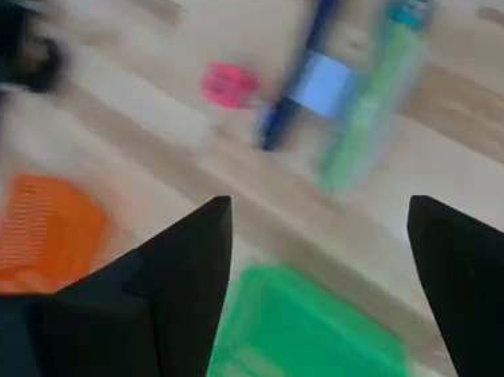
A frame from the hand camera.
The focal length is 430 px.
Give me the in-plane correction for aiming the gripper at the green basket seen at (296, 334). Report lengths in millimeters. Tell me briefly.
1 millimetre to the left and 244 millimetres down should do it.
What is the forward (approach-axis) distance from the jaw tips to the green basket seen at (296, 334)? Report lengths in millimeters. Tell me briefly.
210 millimetres or so.
